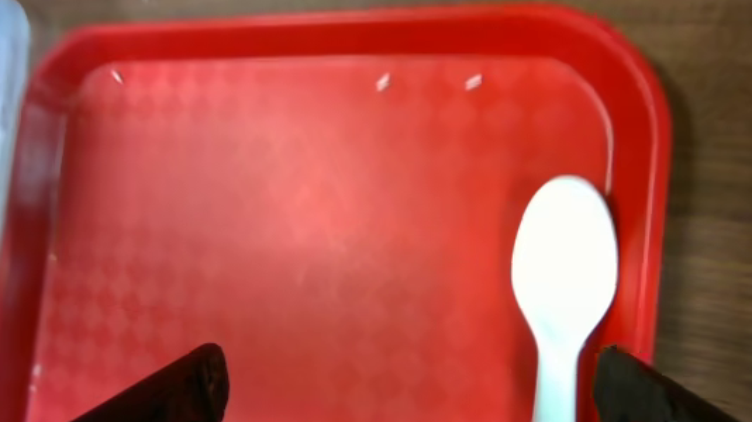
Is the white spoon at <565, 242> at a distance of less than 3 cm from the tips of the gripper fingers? No.
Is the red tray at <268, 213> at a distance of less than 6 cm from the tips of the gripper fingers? No.
